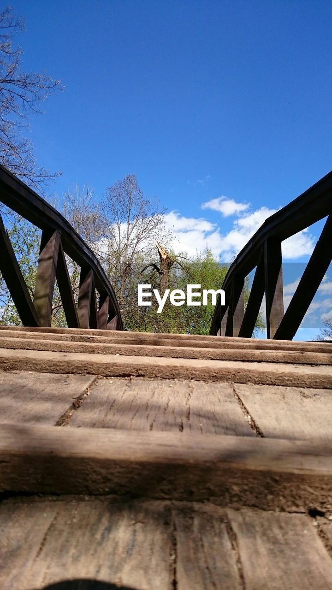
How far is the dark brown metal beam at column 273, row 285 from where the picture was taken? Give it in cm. 407.9 centimeters.
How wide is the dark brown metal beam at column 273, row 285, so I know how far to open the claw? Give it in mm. 163 millimeters.
